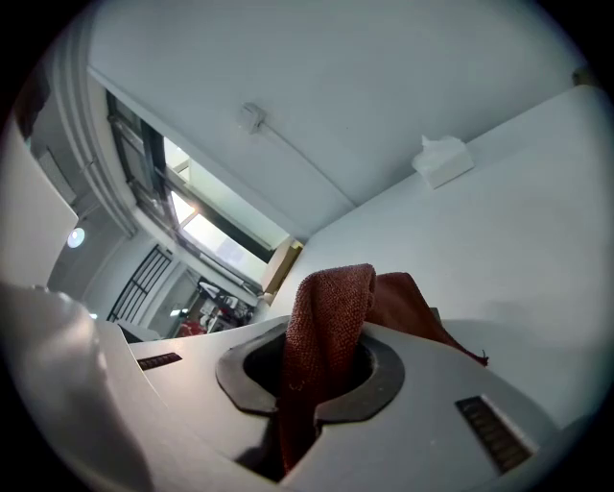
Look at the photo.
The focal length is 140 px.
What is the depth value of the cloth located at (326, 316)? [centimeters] roughly 7.4 cm
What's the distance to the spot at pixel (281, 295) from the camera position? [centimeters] roughly 53.4 cm
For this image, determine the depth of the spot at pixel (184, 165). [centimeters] roughly 130.5 cm
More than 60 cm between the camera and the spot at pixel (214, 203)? yes
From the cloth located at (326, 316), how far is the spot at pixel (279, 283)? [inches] roughly 24.7 in
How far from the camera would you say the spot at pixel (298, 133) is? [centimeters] roughly 39.3 cm
